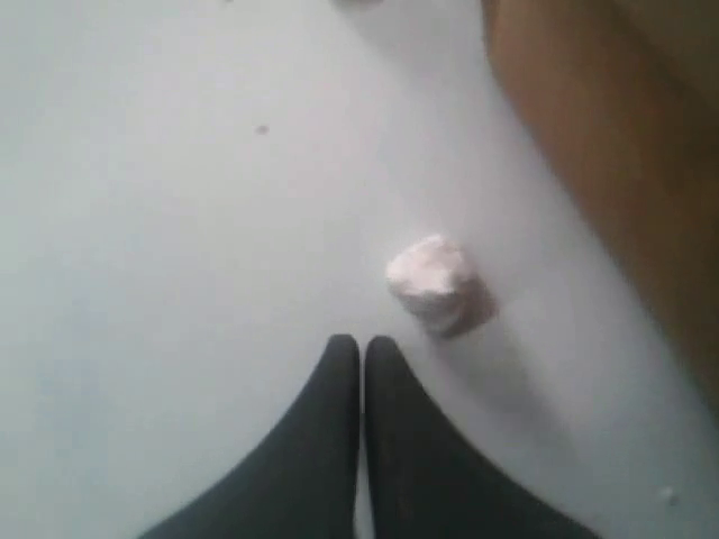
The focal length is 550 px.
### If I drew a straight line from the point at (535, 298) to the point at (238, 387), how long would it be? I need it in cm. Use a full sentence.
The direct distance between the point at (535, 298) and the point at (238, 387) works out to 7.1 centimeters.

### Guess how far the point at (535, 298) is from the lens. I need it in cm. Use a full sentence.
The photo places the point at (535, 298) at a depth of 12.5 centimeters.

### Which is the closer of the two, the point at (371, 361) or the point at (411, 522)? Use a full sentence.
Comparing the point at (371, 361) and the point at (411, 522), the smaller distance from the camera belongs to the point at (411, 522).

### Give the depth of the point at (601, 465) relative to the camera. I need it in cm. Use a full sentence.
From the viewpoint of this photo, the point at (601, 465) is 12.0 centimeters away.

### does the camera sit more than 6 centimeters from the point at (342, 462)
Yes

